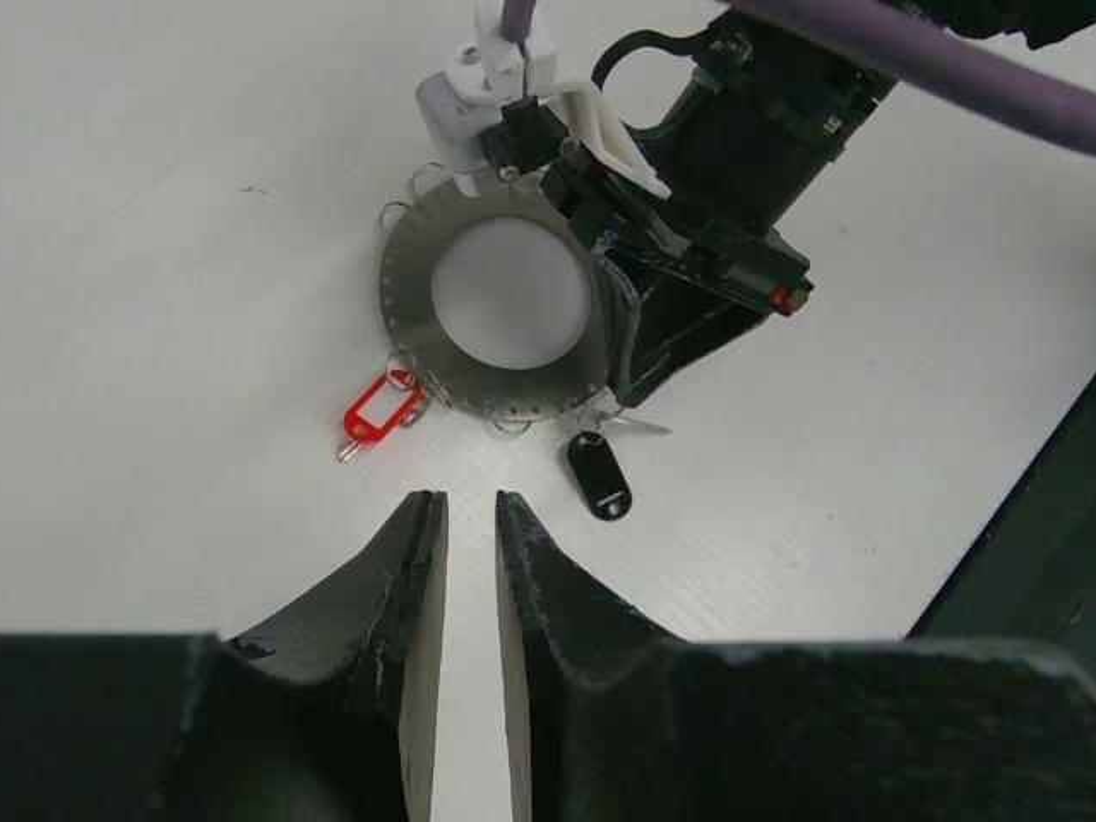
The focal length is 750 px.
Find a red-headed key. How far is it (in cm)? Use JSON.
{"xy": [389, 401], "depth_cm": 37.3}
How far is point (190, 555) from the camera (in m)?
0.348
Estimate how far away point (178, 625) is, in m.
0.342
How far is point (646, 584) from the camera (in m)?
0.375
